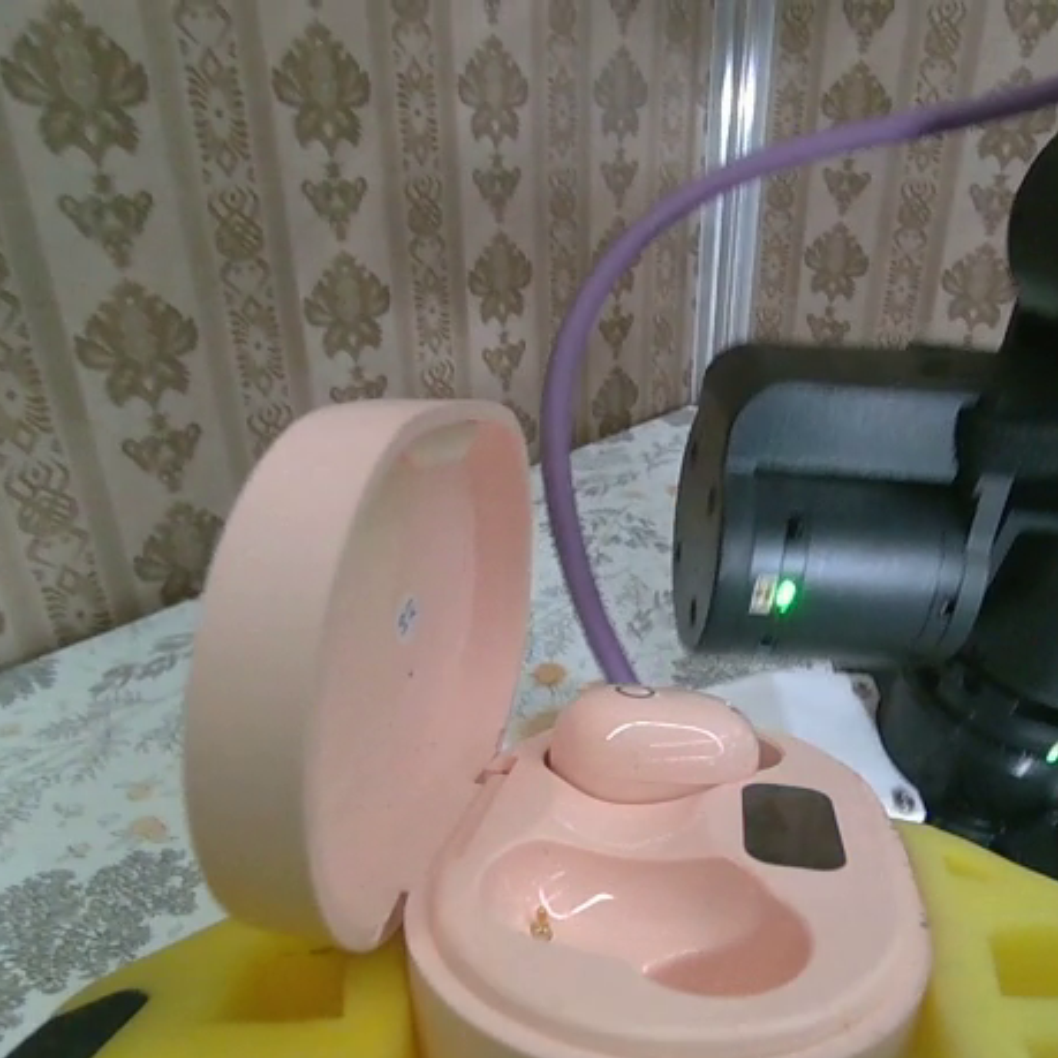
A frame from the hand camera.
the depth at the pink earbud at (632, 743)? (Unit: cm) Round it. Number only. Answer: 8
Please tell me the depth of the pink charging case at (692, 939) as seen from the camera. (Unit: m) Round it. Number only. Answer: 0.07
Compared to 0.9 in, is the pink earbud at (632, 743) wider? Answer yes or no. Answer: No
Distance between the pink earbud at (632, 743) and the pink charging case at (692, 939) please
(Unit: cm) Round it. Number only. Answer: 2
